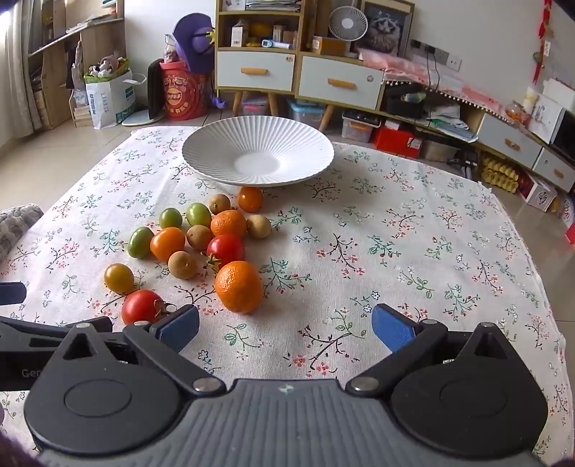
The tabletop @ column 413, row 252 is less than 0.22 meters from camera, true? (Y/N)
N

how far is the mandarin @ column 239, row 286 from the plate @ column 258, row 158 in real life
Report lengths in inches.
9.1 inches

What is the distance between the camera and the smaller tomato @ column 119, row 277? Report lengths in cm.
20.1 centimeters

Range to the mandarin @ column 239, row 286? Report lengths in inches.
7.5 inches

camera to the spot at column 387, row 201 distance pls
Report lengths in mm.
337 millimeters

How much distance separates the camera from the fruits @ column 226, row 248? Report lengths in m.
0.221 meters

